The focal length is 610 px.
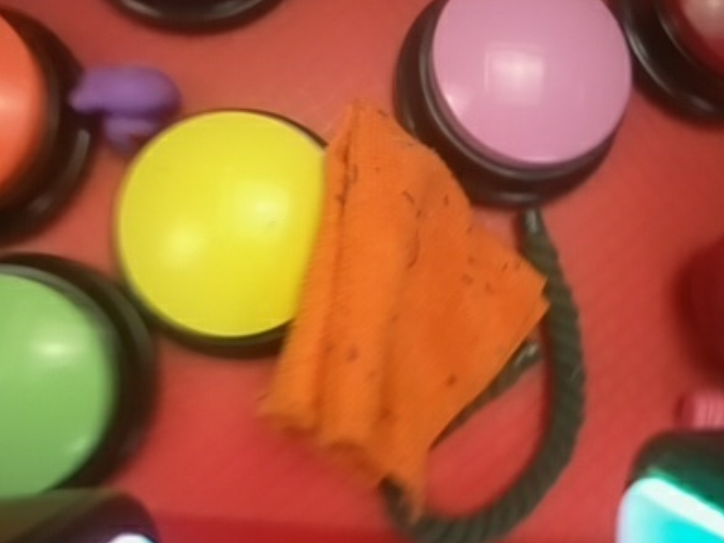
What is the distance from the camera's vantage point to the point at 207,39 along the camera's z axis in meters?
0.233

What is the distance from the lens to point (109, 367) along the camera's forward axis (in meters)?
0.191

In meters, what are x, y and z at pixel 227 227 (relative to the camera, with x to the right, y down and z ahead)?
(-0.040, -0.013, 0.184)

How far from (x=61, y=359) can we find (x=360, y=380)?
0.099 m

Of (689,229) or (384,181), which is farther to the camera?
(689,229)

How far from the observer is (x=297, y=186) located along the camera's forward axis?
0.187 meters

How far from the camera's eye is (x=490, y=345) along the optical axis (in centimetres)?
21.1

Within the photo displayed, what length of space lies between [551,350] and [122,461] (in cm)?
16.0

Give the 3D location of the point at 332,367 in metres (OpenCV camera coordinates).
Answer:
(-0.008, 0.024, 0.153)

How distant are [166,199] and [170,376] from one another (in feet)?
0.224

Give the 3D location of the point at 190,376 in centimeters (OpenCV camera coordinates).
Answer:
(-6.2, 3.7, 21.9)

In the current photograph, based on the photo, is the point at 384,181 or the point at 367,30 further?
the point at 367,30

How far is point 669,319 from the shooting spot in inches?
9.18

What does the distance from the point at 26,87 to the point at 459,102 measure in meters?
0.138

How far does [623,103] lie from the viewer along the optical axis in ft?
0.667

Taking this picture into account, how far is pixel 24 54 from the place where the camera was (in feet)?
0.649

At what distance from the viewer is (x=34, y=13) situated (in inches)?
9.13

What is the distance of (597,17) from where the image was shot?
20.6cm

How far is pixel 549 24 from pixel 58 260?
18.5cm

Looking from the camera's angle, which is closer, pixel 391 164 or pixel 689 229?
pixel 391 164

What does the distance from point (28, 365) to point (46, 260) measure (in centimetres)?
4.1
